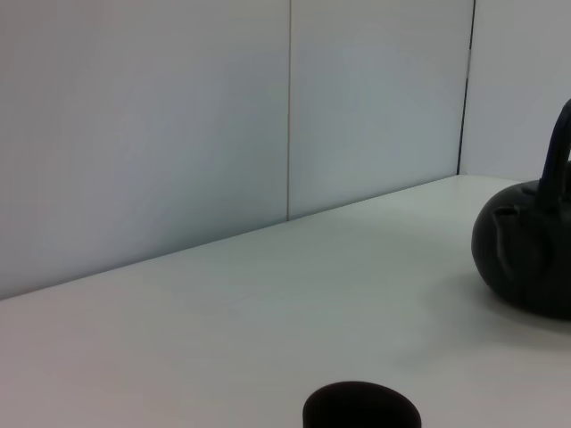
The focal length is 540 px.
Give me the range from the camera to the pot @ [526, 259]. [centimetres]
About 36.4 centimetres.
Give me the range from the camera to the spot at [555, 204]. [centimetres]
About 37.2 centimetres.
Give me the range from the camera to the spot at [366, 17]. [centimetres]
About 68.7 centimetres.
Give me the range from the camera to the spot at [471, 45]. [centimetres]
About 87.6 centimetres.
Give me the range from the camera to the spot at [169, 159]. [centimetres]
About 53.1 centimetres.
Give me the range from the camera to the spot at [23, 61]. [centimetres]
About 42.3 centimetres.
